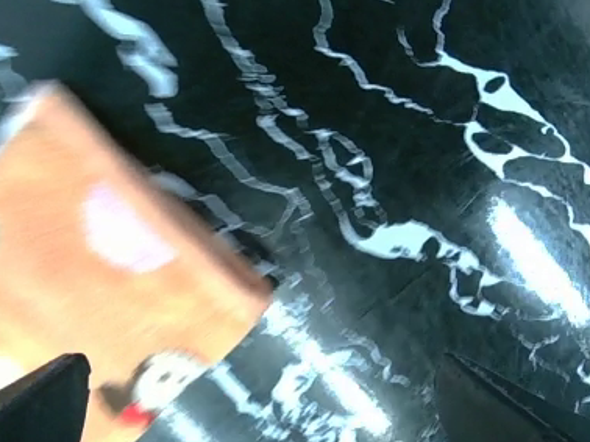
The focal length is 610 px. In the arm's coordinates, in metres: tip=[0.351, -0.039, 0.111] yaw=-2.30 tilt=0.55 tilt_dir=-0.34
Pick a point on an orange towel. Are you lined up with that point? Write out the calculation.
Orange towel: at (58, 253)
Spot straight below the gripper: (322, 248)
Gap right in the picture ≈ -0.107 m
Gap up in the picture ≈ -0.003 m
Picture right, in the arm's axes = (cos(yaw), sin(yaw)) = (cos(-2.30), sin(-2.30)) = (-0.666, -0.746)
Picture up, in the arm's axes = (-sin(yaw), cos(yaw)) = (0.746, -0.666)
Move = gap right × picture right + gap up × picture up = -0.107 × (-0.666, -0.746) + (-0.003) × (0.746, -0.666) = (0.069, 0.082) m
New position = tip + move = (0.351, -0.039) + (0.069, 0.082) = (0.420, 0.043) m
Distance to move = √(0.069² + 0.082²) = 0.107 m
Lined up (within 0.02 m)? 0.107 ≥ 0.02, so no
